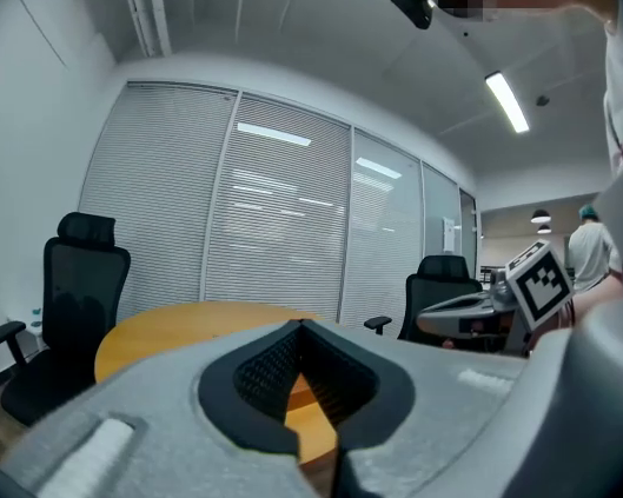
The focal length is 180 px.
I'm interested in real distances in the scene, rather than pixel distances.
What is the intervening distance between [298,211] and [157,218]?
1035 millimetres

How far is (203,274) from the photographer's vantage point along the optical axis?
109.1 centimetres

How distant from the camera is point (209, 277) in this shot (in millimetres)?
1119

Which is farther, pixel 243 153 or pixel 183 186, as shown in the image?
pixel 243 153

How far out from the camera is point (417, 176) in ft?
6.32

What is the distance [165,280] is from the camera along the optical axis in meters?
1.00

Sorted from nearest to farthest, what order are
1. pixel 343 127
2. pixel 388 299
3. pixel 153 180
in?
pixel 153 180 < pixel 343 127 < pixel 388 299

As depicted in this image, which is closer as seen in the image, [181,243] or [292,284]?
[181,243]

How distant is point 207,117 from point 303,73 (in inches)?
43.01

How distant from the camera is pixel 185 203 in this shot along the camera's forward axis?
3.415 ft

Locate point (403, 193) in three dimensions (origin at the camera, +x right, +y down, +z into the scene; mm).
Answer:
(1035, -607, 1814)

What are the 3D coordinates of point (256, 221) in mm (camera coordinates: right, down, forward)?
(-400, -194, 1235)

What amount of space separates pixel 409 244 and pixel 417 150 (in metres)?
1.29

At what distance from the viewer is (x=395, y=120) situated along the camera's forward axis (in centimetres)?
179.4

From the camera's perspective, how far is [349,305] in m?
1.56

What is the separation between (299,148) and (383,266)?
4.415ft

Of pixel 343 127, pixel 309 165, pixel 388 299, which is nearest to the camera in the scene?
pixel 309 165

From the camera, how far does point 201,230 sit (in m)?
1.09

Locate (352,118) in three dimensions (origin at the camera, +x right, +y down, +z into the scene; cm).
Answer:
(44.3, -135.2, 154.9)

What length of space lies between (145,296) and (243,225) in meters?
0.87

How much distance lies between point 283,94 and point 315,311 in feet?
6.36

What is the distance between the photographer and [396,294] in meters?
1.79

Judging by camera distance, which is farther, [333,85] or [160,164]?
[333,85]
